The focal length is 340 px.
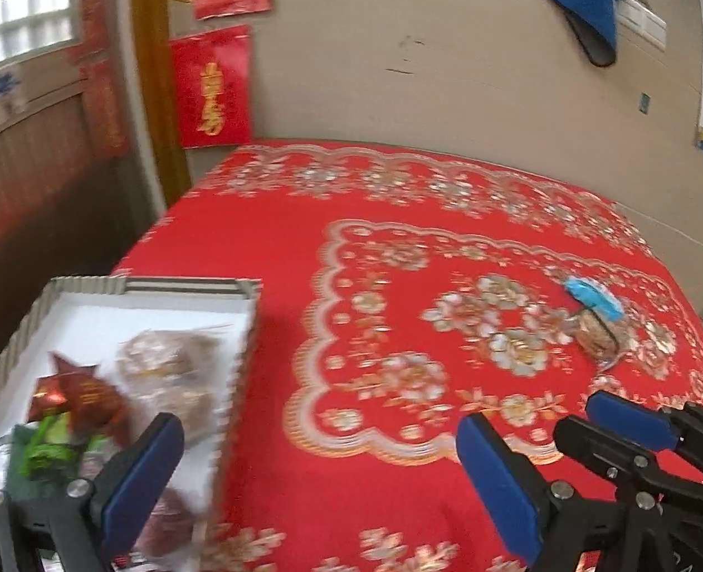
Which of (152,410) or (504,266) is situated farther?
(504,266)

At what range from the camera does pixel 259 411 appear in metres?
0.213

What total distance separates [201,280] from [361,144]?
19.26 inches

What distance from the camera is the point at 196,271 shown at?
0.317m

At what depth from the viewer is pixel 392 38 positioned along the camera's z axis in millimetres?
514

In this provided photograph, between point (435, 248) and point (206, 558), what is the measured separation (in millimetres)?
352

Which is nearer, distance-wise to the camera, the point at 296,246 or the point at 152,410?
the point at 152,410

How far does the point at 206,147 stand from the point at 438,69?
1.680 ft

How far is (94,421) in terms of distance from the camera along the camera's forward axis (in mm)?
143

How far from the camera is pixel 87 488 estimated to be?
0.175ft

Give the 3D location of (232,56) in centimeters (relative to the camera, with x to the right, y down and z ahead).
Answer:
(-21.8, -46.3, 53.5)

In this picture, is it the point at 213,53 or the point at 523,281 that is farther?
the point at 213,53

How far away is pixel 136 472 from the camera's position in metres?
0.067

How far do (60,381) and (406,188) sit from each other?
0.472 m

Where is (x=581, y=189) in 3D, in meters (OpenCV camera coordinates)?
(0.525, -0.229, 0.626)

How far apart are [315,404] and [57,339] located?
0.253 metres

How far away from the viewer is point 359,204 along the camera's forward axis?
1.436 feet

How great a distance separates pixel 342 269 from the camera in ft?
1.092

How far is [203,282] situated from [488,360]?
9.46 inches

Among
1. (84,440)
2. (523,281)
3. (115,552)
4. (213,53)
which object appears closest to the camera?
(115,552)

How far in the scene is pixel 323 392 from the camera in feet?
0.752

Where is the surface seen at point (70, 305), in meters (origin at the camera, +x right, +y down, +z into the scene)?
(-0.281, 0.013, 0.258)

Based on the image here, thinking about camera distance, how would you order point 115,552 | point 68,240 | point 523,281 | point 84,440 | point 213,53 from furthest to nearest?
1. point 213,53
2. point 68,240
3. point 523,281
4. point 84,440
5. point 115,552
